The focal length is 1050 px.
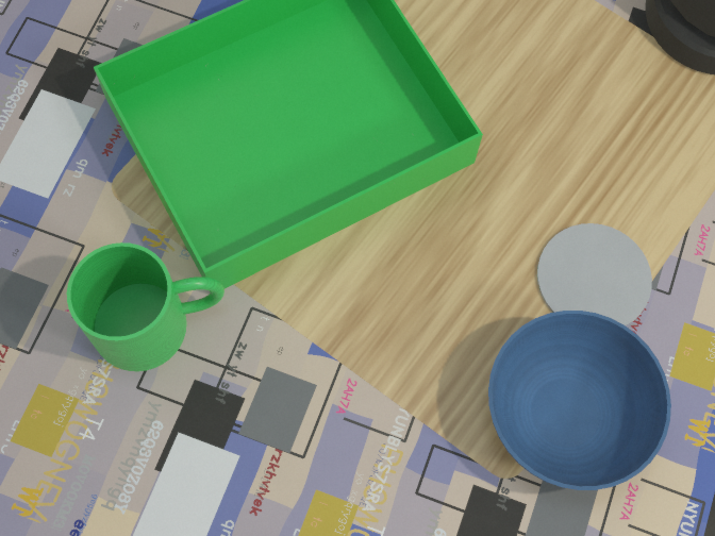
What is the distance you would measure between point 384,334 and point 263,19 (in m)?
0.314

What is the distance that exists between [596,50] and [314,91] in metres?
0.268

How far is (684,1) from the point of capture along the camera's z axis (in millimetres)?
928

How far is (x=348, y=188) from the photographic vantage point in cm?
92.4

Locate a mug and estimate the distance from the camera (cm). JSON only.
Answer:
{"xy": [132, 302], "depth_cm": 88.2}

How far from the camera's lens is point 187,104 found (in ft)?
3.114

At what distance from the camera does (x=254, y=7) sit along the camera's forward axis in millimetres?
942

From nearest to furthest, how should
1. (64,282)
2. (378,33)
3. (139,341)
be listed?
(139,341) < (64,282) < (378,33)

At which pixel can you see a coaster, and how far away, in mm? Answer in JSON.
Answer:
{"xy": [595, 272], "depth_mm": 901}

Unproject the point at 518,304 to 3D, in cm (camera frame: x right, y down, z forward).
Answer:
(13.7, 3.1, 89.4)

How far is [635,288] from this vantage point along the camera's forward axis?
897 mm

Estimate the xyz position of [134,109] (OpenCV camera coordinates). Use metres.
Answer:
(-0.199, -0.142, 0.946)

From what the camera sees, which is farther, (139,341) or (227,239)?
(227,239)

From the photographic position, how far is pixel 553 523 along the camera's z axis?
0.831m

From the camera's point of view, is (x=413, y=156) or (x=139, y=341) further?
(x=413, y=156)

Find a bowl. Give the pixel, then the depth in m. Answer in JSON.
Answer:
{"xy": [579, 400], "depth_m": 0.862}

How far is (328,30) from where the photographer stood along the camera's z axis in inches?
38.58

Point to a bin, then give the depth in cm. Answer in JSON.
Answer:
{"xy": [285, 124], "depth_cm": 94.5}

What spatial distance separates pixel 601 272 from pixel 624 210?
66mm

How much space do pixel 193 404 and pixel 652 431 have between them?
0.366 m

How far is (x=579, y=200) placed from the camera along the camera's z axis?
3.049 ft
